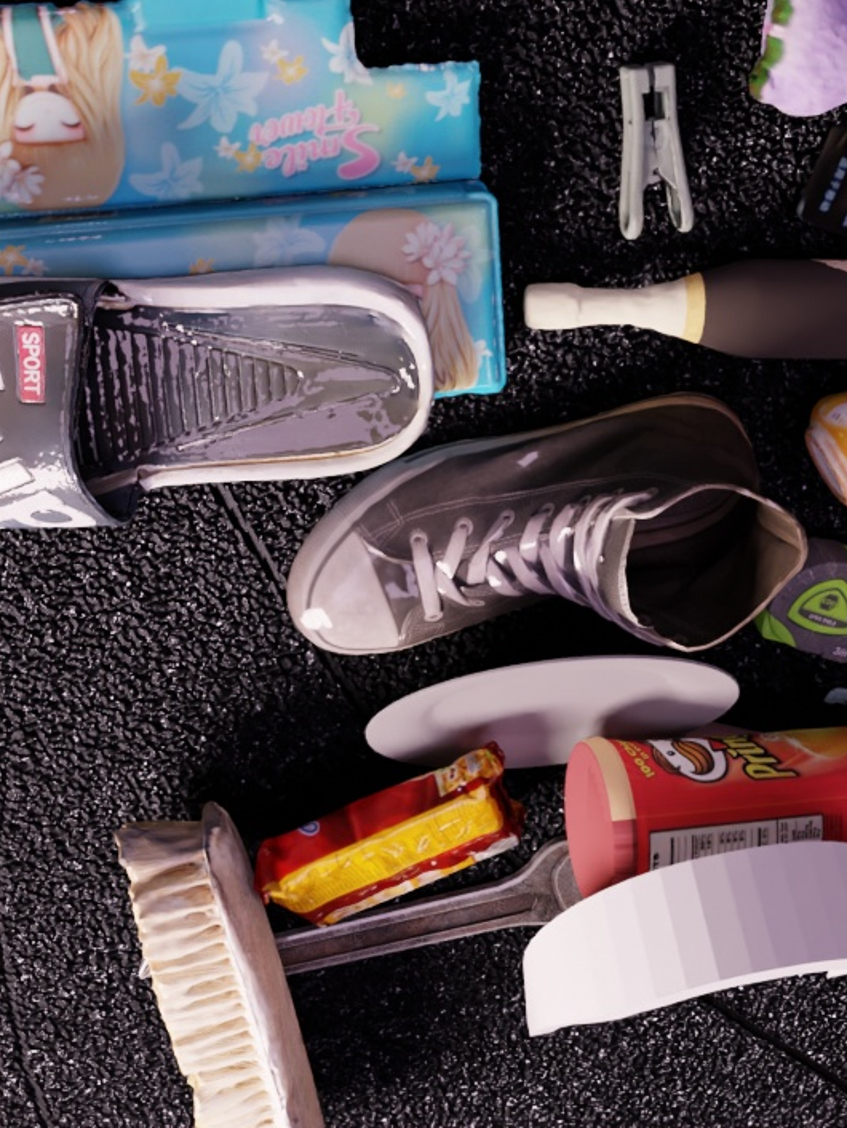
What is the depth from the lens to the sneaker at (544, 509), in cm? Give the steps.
Edges: (304, 538), (806, 535)
Physical span across the view ≈ 22.9 cm
Span in pixels = √((806 - 304)² + (538 - 535)²) = 502 px
Focal length ≈ 1470 px
Distance = focal length × physical span / span in pixels = 1470 × 22.9 / 502 = 67.1 cm
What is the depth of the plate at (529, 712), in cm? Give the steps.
Edges: (365, 740), (737, 686)
Physical span across the view ≈ 18.0 cm
Span in pixels = √((737 - 365)² + (740 - 686)²) = 376 px
Distance = focal length × physical span / span in pixels = 1470 × 18.0 / 376 = 70.4 cm
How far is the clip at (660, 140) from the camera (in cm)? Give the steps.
Edges: (657, 62), (678, 232)
Physical span across the view ≈ 7.6 cm
Span in pixels = √((678 - 657)² + (232 - 62)²) = 171 px
Distance = focal length × physical span / span in pixels = 1470 × 7.6 / 171 = 65.3 cm
